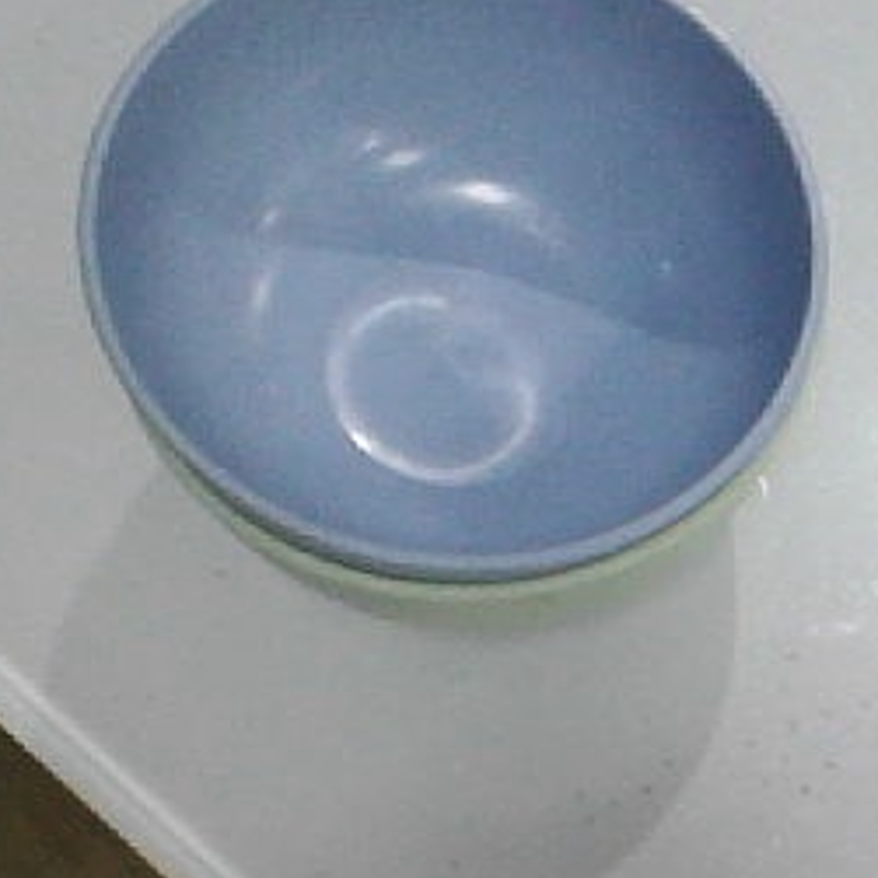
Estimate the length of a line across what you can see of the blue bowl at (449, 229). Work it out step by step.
True span ≈ 13.4 cm
Edges: (82, 253), (816, 253)
Span in the image = 816 - 82 = 734 px
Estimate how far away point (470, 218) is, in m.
0.375
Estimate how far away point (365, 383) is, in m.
0.373
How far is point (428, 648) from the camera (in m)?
0.362
